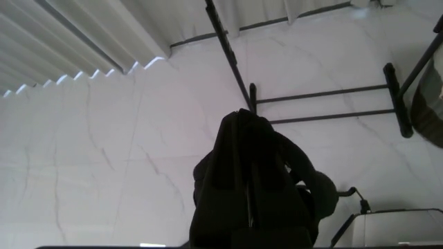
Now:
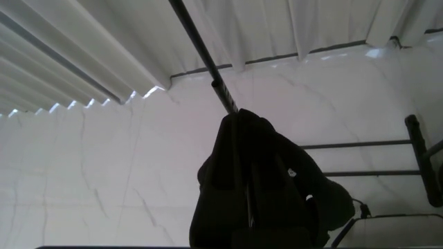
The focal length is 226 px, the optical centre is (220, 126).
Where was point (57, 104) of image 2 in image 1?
[65, 75]
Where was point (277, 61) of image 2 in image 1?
[269, 26]
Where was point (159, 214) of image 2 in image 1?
[162, 164]
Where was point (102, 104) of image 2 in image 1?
[106, 74]
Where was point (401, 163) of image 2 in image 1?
[378, 104]
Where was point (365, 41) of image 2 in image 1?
[349, 3]
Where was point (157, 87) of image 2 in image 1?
[158, 58]
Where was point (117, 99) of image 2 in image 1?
[120, 70]
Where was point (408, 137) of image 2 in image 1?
[385, 82]
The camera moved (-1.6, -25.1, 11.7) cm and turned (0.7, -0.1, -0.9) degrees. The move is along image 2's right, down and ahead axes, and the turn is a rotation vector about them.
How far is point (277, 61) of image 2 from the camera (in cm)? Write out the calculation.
Same point in image 1: (269, 26)
Lens distortion: small
With the camera's turn undone = (269, 26) rotated by (-0.7, 0.1, 0.9) degrees = (271, 30)
Parallax in y = 30 - 61 = -31 px
Pixels from centre = 30 - 126 = -96 px
Depth = (focal length · move down - pixels from centre · move ahead) / parallax = (226 · (-25.1) - (-96) · 11.7) / (-31) = (-5672.6 - (-1123.2)) / (-31) = -4549.4 / (-31) = 146.8 cm
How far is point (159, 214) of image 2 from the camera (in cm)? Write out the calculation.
Same point in image 1: (162, 164)
Lens distortion: small
With the camera's turn undone = (162, 164) rotated by (-0.7, 0.1, 0.9) degrees = (162, 166)
Parallax in y = 166 - 214 = -48 px
Pixels from centre = 166 - 126 = 40 px
Depth = (focal length · move down - pixels from centre · move ahead) / parallax = (226 · (-25.1) - 40 · 11.7) / (-48) = (-5672.6 - 468) / (-48) = -6140.6 / (-48) = 127.9 cm
